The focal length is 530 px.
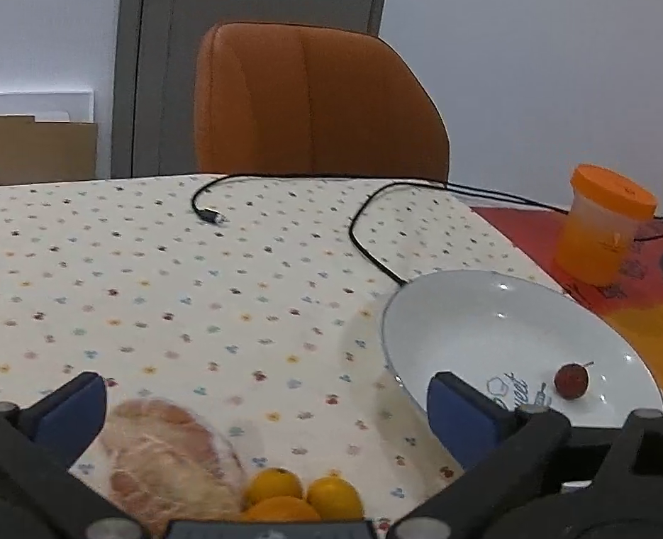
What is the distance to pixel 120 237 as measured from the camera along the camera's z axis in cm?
41.6

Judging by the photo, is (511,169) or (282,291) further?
(511,169)

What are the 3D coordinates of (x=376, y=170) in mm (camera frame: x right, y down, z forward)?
(73, -155, 827)

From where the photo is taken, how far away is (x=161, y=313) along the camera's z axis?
344 mm

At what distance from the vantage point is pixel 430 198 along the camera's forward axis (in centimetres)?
62.3

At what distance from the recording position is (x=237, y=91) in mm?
612

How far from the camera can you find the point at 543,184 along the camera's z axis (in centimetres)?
114.0

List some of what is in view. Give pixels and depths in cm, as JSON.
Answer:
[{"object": "dotted tablecloth", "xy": [62, 289], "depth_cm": 34.0}, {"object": "red fruit", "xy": [571, 380], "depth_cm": 33.6}, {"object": "plate", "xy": [473, 318], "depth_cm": 38.6}, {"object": "orange chair", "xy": [318, 106], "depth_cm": 76.1}]

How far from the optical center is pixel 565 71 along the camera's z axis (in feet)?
3.388

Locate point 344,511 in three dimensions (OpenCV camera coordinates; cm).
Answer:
(0.8, 11.1, 22.6)

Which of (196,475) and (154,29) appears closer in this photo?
(196,475)

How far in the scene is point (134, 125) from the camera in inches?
61.86

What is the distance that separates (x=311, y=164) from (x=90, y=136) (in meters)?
1.027

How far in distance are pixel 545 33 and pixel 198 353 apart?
111.2cm

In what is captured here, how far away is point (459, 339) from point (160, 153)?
1.505 metres

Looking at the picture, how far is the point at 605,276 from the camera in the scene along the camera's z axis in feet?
1.696

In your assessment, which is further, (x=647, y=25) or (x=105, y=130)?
(x=105, y=130)

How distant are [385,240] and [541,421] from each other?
406mm
